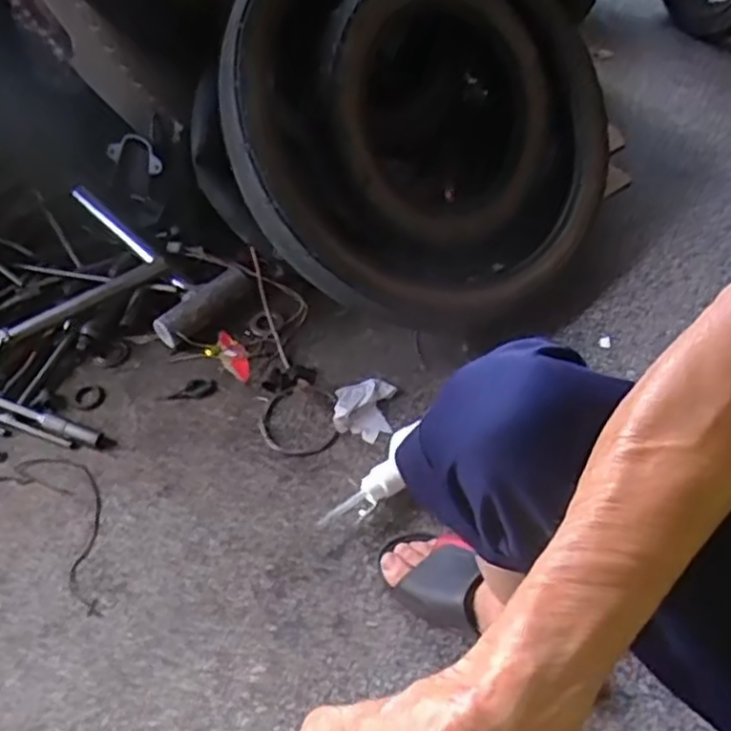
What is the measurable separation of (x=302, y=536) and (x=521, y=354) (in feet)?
1.678

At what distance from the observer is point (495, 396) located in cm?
37.1

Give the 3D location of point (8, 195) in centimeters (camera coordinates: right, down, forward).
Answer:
(-61.5, -29.3, 122.5)

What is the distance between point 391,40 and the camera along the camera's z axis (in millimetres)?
1041

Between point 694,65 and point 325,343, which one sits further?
point 694,65

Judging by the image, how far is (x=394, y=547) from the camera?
2.611 feet

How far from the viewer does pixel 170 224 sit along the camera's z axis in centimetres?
119.2

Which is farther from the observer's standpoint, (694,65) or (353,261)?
(694,65)

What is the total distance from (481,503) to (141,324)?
2.608ft

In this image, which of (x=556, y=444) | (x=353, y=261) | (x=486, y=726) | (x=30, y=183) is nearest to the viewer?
(x=486, y=726)

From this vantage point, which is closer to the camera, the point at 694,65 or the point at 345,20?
the point at 345,20

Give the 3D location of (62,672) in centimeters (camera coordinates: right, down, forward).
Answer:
(-31.2, 31.5, 75.6)

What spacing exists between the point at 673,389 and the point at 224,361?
0.769 metres

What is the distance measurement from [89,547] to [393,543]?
1.159 feet

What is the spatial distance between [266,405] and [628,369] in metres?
0.479

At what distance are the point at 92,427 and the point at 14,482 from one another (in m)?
0.112

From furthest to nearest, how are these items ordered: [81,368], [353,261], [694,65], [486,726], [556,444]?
[694,65] > [81,368] > [353,261] > [556,444] > [486,726]

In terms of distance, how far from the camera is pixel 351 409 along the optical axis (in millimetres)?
929

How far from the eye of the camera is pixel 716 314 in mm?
344

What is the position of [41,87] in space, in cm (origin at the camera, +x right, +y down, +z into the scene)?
(-51.8, -44.4, 113.2)

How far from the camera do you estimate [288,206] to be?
0.838 metres

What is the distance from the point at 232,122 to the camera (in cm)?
86.0

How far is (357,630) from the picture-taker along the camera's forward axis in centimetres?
76.5
